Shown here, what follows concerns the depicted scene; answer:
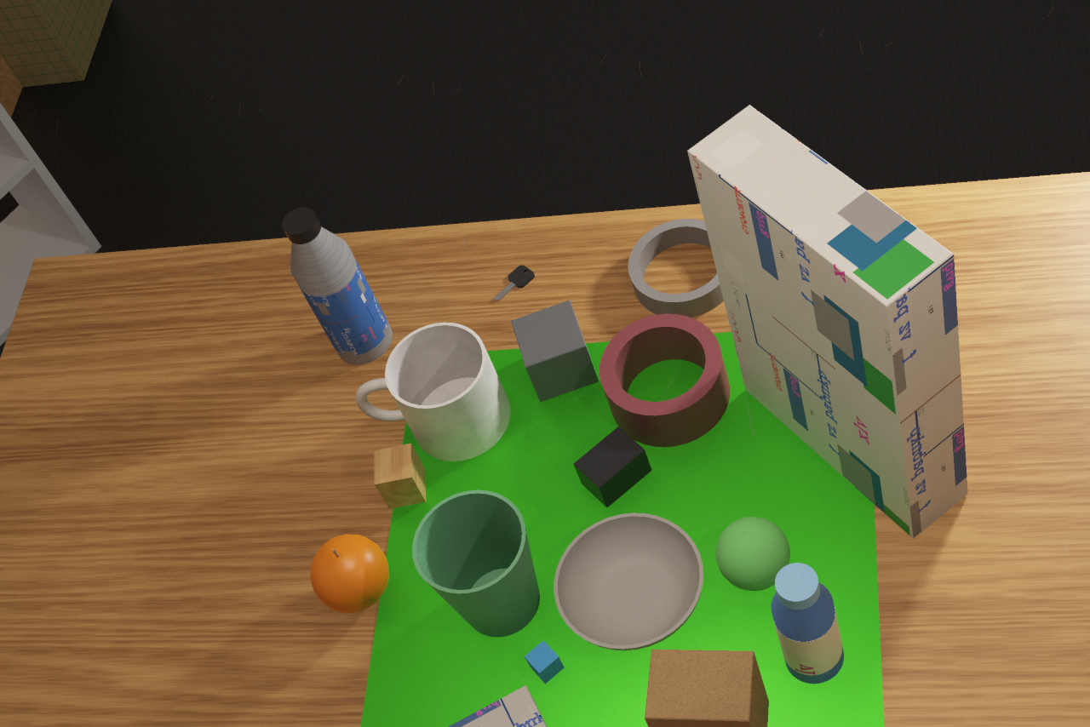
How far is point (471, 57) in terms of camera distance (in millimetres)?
3113

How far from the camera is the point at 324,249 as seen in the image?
1.39 metres

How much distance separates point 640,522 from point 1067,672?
338 mm

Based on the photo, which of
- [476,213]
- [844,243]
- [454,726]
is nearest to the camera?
[844,243]

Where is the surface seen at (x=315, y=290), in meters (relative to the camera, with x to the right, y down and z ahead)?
(-0.198, -0.063, 1.413)

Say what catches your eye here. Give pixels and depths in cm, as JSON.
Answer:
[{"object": "cup", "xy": [476, 557], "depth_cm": 131.7}, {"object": "block", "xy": [612, 466], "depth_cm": 133.0}]

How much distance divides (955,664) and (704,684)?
0.20 meters

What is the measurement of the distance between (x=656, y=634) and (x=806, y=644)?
0.451ft

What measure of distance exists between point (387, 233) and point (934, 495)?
1.994 ft

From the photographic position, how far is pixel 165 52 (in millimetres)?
3338

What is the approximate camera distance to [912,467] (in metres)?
1.19

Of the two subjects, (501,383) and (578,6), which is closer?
(501,383)

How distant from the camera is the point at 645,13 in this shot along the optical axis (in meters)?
3.07

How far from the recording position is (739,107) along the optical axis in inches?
113.15

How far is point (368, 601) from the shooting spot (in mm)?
1317

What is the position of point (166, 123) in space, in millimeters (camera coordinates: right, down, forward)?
(-740, -468, 3208)

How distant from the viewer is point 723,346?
1415mm

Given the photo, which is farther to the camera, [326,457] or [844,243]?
[326,457]
